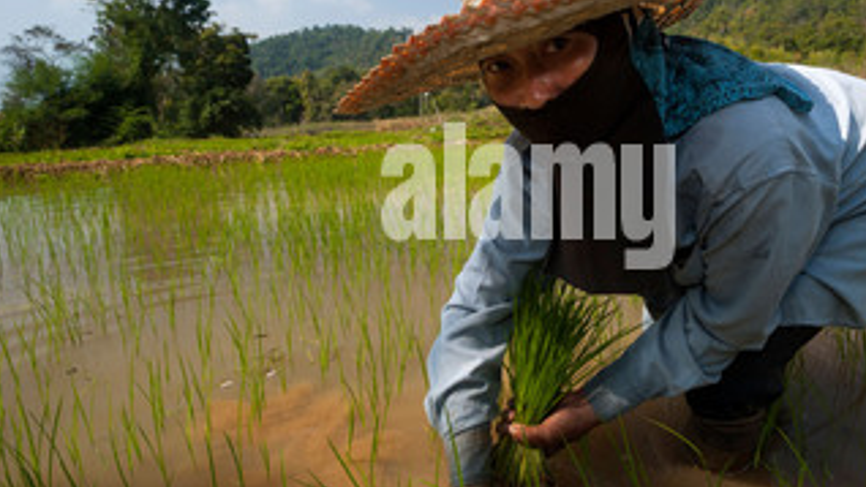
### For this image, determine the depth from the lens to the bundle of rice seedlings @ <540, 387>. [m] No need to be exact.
The depth is 0.73 metres.

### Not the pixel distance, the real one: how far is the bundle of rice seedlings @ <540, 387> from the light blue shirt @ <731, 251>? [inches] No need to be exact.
10 inches or so.

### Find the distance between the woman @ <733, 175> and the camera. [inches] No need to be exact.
About 25 inches from the camera.

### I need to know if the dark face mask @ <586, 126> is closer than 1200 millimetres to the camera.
Yep.

